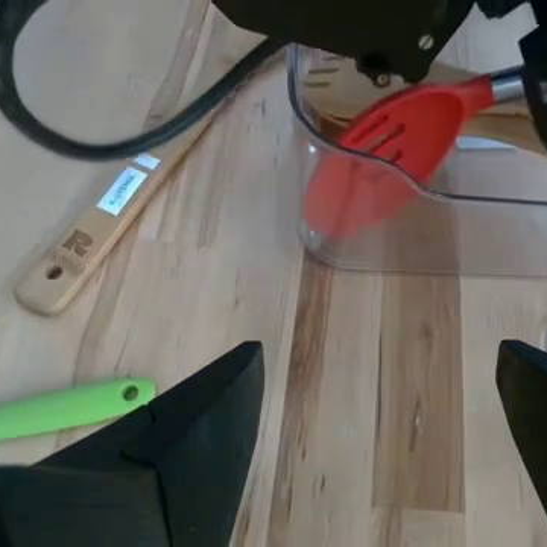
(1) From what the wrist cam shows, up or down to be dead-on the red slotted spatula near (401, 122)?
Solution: Head up to aim at the red slotted spatula near (401, 122).
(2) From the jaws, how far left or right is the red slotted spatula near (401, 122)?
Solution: 1.5 cm right, more or less.
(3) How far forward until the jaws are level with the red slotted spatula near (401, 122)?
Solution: Around 12.7 cm forward.
